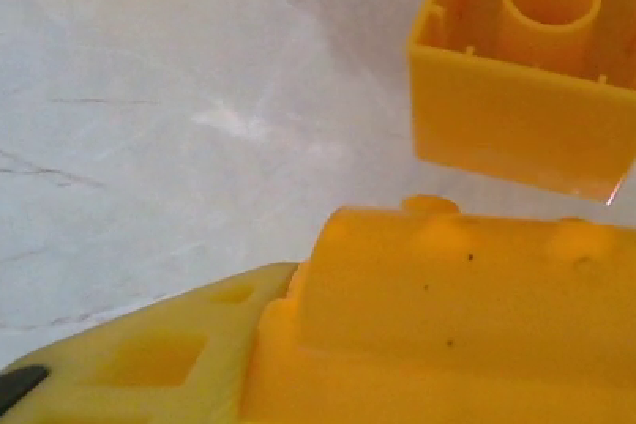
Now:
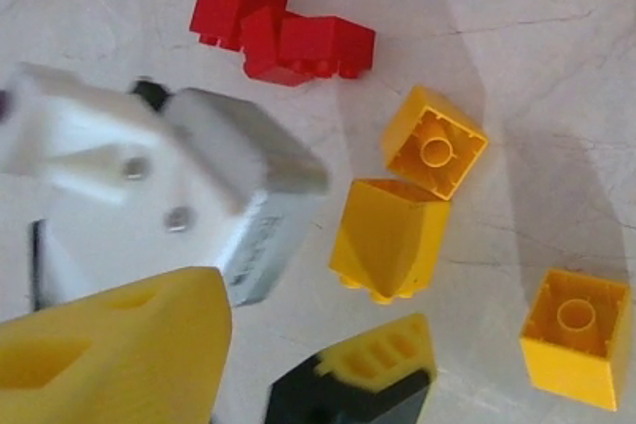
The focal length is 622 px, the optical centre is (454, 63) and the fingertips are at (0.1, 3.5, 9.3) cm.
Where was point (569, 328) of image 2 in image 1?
[531, 21]
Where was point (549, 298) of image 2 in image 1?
out of view
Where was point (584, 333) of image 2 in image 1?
[572, 39]
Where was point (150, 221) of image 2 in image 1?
out of view
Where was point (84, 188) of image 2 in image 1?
out of view
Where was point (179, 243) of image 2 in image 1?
out of view
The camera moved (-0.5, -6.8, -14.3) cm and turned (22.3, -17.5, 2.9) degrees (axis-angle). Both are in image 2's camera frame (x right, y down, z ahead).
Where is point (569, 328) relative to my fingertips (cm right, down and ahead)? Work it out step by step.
Same point in image 1: (531, 21)
Lens distortion: small
With the camera's turn undone = (531, 21) rotated by (-22.3, 17.5, -2.9) degrees = (755, 270)
Disparity in x = 755 - 569 = 186 px
Pixels from centre = 755 - 454 = 301 px
Depth = (focal length * move right - pixels from centre * move ahead) / disparity = (622 * (-0.5) - 301 * (-14.3)) / 186 = (-311 - (-4304.3)) / 186 = 3993.3 / 186 = 21.5 cm
Right of the camera = (x - centre x) * depth / focal length = (569 - 454) * 21.5 / 622 = 4.0 cm
Down from the camera = (y - centre y) * depth / focal length = (328 - 63) * 21.5 / 622 = 9.2 cm
Offset = (right, down, depth) - fingertips = (4.0, 9.2, 21.5) - (0.1, 3.5, 9.3) = (3.9, 5.7, 12.2) cm
Between the fingers? no
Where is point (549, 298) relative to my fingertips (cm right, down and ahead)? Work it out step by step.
Same point in image 1: out of view, so can't triangulate
Estimated depth ~ 22.5 cm
Right of the camera = (x - centre x) * depth / focal length = (549 - 454) * 22.5 / 622 = 3.4 cm
Down from the camera = (y - centre y) * depth / focal length = (298 - 63) * 22.5 / 622 = 8.5 cm
Offset = (right, down, depth) - fingertips = (3.4, 8.5, 22.5) - (0.1, 3.5, 9.3) = (3.3, 5.0, 13.2) cm
Between the fingers? no
